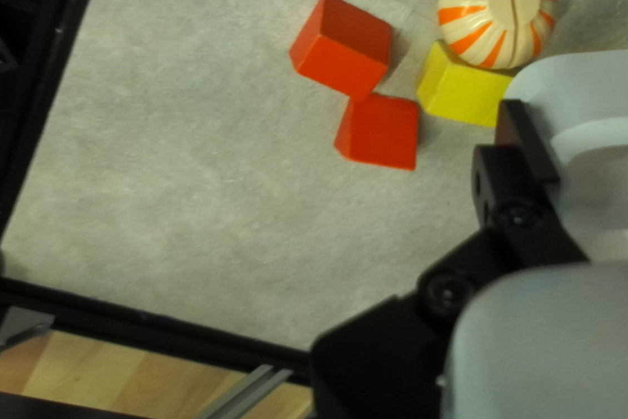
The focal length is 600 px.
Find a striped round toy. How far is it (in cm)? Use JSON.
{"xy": [495, 0], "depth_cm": 26.3}
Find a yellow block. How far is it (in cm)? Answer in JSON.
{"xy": [461, 90], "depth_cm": 30.1}
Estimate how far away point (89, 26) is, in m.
0.300
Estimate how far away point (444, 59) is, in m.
0.297
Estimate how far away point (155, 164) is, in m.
0.360
